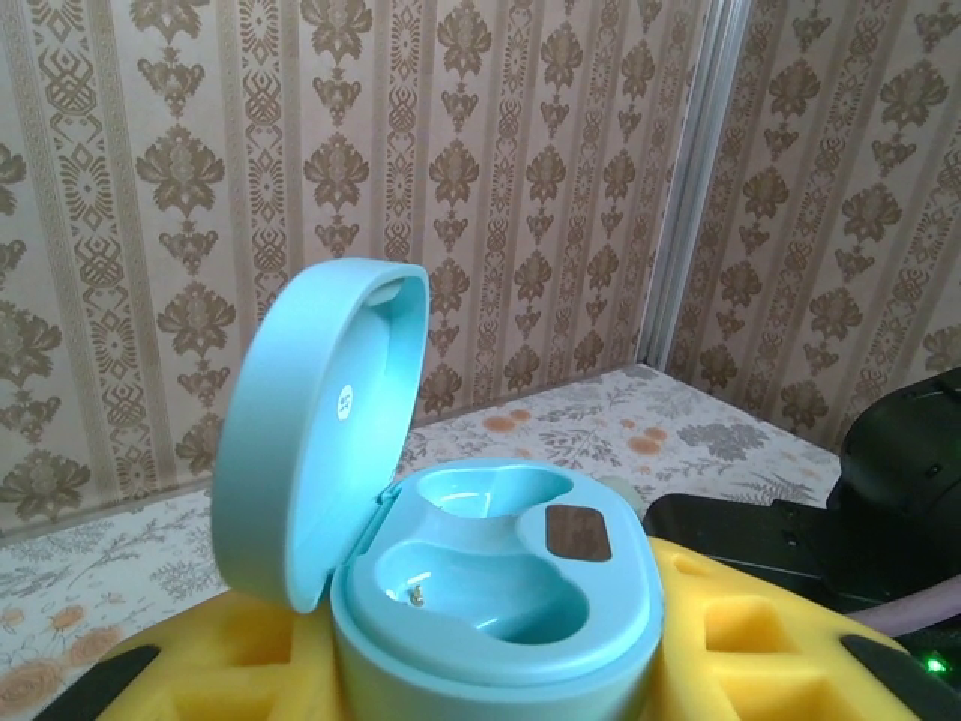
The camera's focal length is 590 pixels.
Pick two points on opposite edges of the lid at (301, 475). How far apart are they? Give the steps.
Physical size ~ 3.9 cm
Edge pixels: (266, 599), (363, 261)
Size in the image = sqrt((363 - 266)**2 + (599 - 261)**2) = 352 px
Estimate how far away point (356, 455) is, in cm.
9.0
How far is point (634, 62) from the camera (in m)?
0.77
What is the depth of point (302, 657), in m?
0.06
